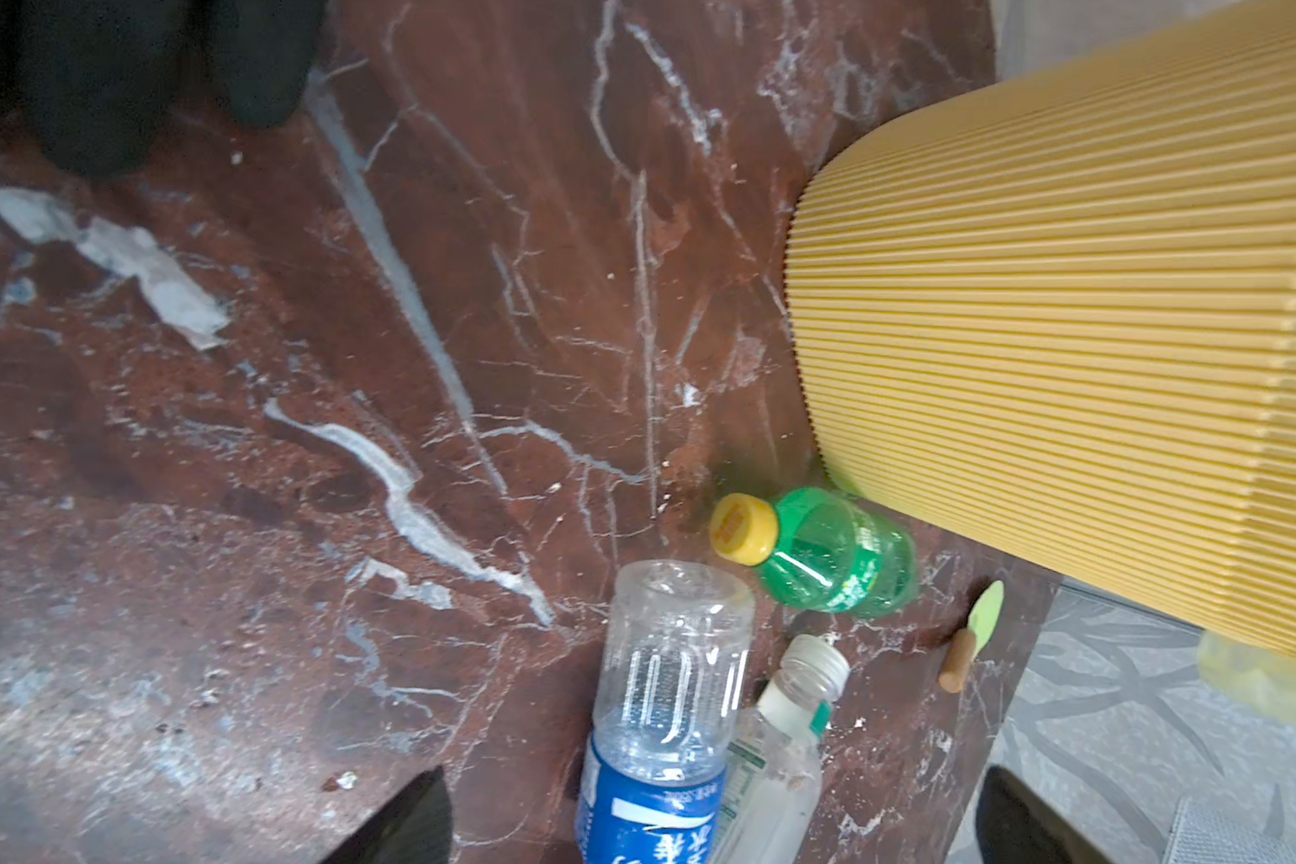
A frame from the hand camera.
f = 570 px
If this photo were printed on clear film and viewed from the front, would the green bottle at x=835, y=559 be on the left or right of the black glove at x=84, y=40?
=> right
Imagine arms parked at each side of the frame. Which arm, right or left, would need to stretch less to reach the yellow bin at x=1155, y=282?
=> right
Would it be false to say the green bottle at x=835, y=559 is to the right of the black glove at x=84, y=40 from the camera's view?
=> no
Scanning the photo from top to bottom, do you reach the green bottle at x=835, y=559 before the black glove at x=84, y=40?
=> no
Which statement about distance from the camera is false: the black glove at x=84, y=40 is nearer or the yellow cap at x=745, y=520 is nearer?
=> the yellow cap is nearer
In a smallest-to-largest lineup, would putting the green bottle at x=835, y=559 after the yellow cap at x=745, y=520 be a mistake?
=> no
